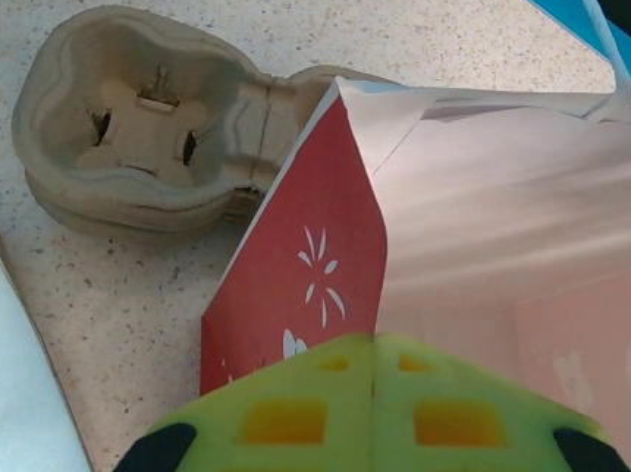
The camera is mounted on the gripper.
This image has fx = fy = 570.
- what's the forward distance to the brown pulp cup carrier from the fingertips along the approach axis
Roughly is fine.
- Roughly 21 cm.
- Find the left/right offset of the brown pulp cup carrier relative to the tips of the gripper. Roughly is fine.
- 12 cm to the left.
